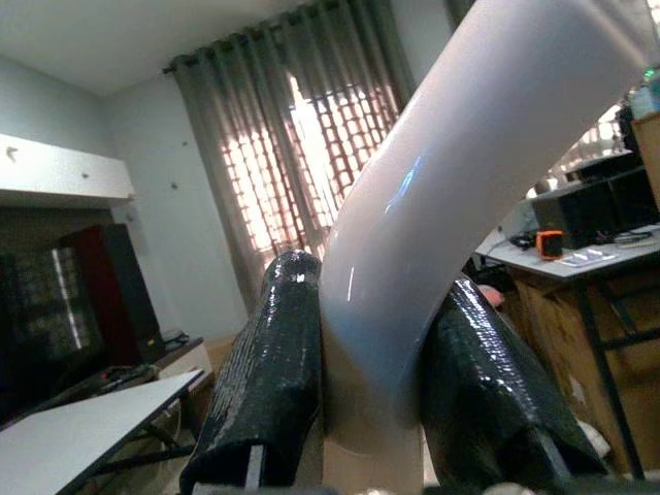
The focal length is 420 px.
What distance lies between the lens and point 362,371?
2.69 inches

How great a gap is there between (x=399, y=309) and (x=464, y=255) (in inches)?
0.53

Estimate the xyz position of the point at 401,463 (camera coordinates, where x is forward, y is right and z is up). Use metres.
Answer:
(0.077, 0.013, -0.040)

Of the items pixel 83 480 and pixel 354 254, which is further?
pixel 83 480

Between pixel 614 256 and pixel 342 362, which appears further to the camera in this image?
pixel 614 256

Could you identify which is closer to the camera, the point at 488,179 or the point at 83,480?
the point at 488,179

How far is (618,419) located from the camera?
0.98 m

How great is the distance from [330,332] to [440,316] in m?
0.02

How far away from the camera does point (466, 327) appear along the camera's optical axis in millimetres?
63

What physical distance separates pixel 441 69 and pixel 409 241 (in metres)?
0.03

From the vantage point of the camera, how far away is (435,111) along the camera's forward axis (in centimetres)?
6.2

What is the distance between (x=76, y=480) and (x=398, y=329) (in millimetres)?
1001

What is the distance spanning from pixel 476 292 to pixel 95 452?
1076 millimetres

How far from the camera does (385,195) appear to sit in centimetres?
6.4

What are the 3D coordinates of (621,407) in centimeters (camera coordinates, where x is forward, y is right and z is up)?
(97.9, 68.0, -38.0)

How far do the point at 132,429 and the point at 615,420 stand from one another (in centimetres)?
113.4

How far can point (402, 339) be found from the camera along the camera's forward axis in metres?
0.07

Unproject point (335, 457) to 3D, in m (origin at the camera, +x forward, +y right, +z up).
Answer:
(0.076, 0.001, -0.038)

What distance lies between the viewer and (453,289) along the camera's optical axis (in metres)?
0.07

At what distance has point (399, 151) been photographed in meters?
0.07

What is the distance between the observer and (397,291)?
64mm
